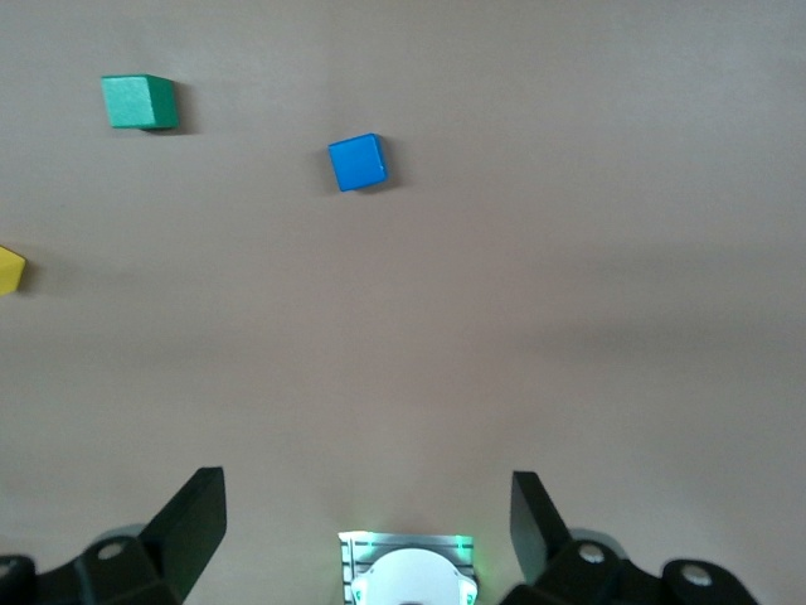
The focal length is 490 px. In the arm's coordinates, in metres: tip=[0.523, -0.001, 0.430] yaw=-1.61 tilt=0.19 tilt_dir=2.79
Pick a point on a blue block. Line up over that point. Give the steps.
Blue block: at (359, 167)
Spot straight below the gripper: (414, 249)
Offset right in the image ≈ -0.055 m
Offset up in the image ≈ 0.095 m
Image right, in the arm's axes = (cos(yaw), sin(yaw)) = (cos(-1.61), sin(-1.61)) = (-0.039, -0.999)
Image up, in the arm's axes = (-sin(yaw), cos(yaw)) = (0.999, -0.039)
Move = offset right × image right + offset up × image up = -0.055 × (-0.039, -0.999) + 0.095 × (0.999, -0.039) = (0.097, 0.051) m
New position = tip + move = (0.523, -0.001) + (0.097, 0.051) = (0.620, 0.050) m
Distance to move = √(0.097² + 0.051²) = 0.110 m
Already lined up (within 0.02 m)? 0.110 ≥ 0.02, so no
